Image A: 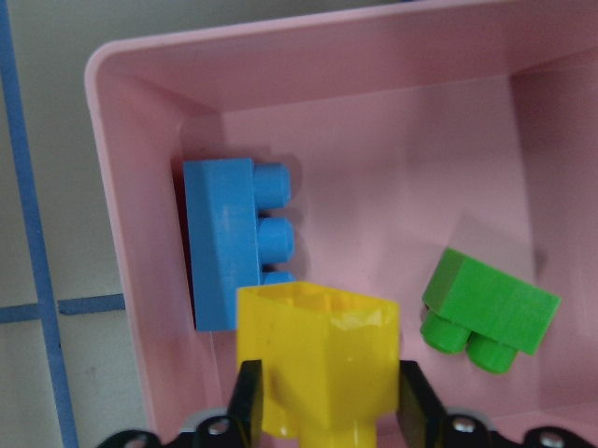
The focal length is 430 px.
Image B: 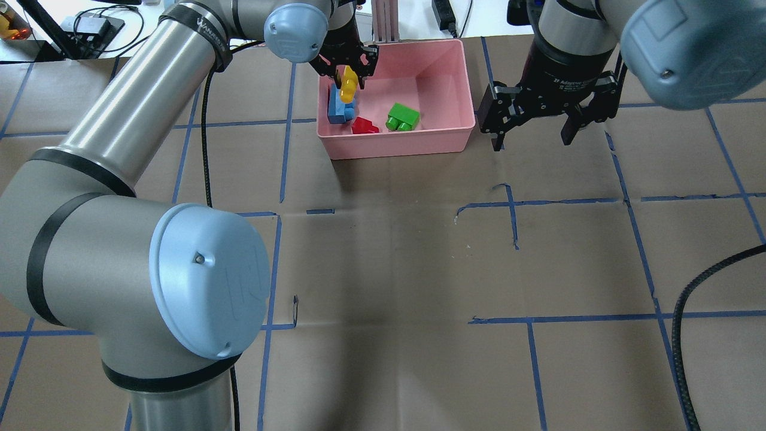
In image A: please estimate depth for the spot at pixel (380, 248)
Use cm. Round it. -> 28 centimeters
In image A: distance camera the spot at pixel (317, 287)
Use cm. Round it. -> 18 centimeters
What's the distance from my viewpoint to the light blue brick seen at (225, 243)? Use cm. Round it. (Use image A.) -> 24 centimeters
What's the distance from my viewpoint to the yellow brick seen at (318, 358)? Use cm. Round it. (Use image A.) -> 13 centimeters
